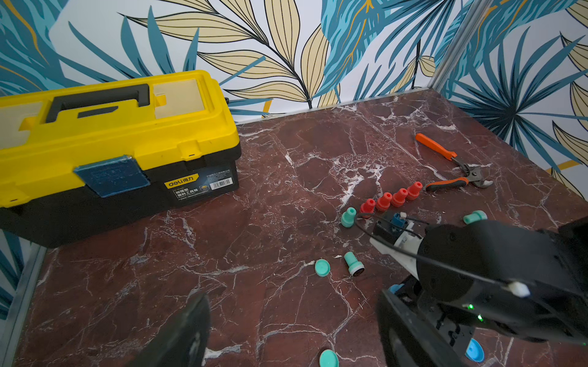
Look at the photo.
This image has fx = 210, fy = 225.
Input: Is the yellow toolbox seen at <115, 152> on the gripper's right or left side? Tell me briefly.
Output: Left for the yellow toolbox.
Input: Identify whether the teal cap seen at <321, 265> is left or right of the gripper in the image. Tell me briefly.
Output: My answer: right.
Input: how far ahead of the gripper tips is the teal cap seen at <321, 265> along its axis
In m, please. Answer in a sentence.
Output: That'd be 0.200 m.
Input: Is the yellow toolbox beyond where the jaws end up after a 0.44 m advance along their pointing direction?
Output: No
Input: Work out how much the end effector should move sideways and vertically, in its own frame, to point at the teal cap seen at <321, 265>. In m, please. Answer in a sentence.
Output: Shift 0.049 m right and 0.199 m down.
